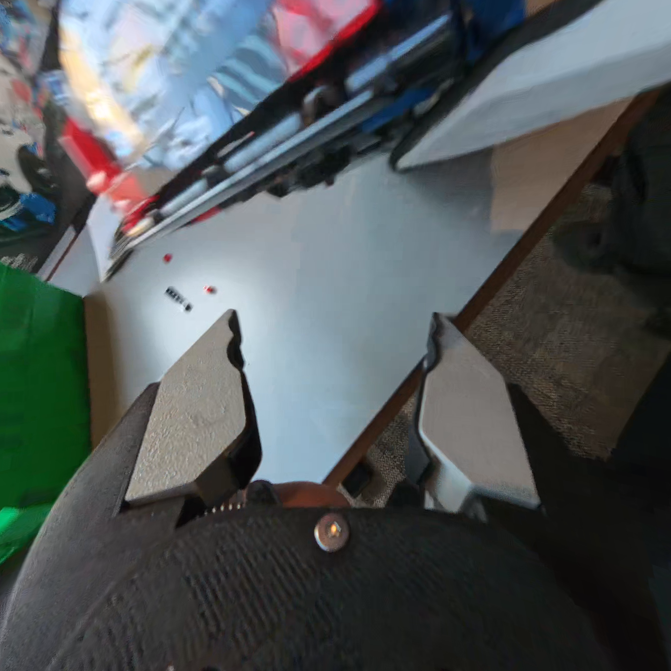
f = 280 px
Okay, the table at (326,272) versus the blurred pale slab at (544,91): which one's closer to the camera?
The blurred pale slab.
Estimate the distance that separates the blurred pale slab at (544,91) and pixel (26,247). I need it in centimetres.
73.9 centimetres.
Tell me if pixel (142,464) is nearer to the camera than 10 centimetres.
Yes.
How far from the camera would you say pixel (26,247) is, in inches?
19.5 inches.
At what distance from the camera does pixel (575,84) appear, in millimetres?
44 millimetres.
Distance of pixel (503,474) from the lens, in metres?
0.063 metres.
